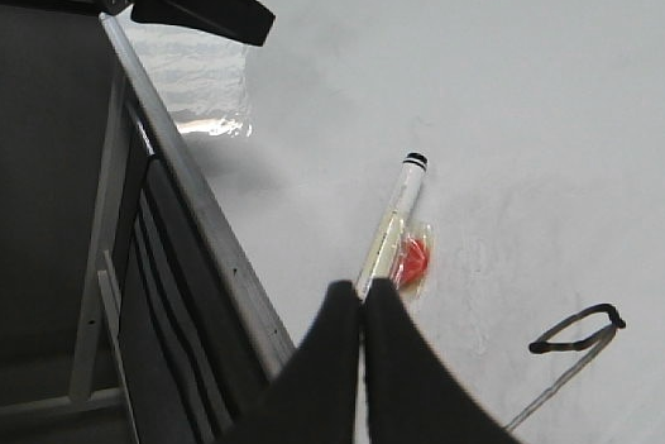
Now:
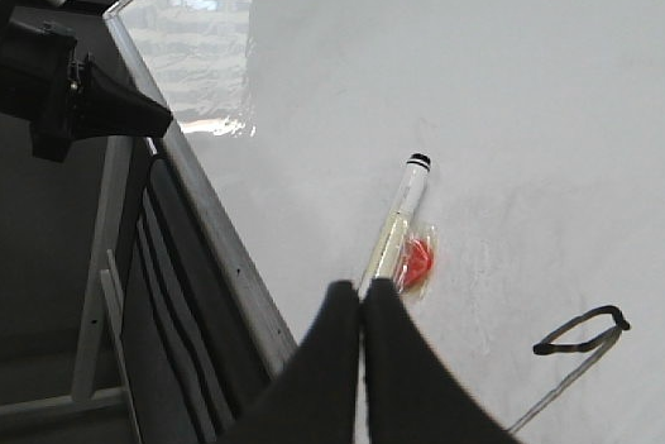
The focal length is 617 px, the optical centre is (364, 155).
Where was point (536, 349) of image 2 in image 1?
[532, 348]
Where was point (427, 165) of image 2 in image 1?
[424, 164]
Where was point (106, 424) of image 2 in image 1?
[104, 425]
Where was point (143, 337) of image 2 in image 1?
[141, 337]
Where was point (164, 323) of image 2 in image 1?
[162, 323]
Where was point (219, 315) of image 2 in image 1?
[216, 315]
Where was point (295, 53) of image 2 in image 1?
[291, 53]
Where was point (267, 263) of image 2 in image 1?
[264, 263]
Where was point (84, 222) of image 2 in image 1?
[81, 222]
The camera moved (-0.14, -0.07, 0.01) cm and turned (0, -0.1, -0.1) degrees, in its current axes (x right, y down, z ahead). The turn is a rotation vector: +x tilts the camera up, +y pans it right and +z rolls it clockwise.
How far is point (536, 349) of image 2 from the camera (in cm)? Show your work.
Match in image 1: (532, 348)
Lens distortion: small
With the camera's turn undone = (532, 348) rotated by (0, 0.1, 0.1) degrees = (533, 348)
Shift in x = 533 − 536 = -3 px, too small to triangulate
Depth ≈ 30.4 cm
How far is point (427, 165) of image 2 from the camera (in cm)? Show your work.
Match in image 1: (424, 164)
Lens distortion: small
With the camera's turn undone = (424, 164) rotated by (0, 0.1, 0.1) degrees = (425, 164)
Shift in x = 425 − 427 = -2 px, too small to triangulate
Depth ≈ 40.4 cm
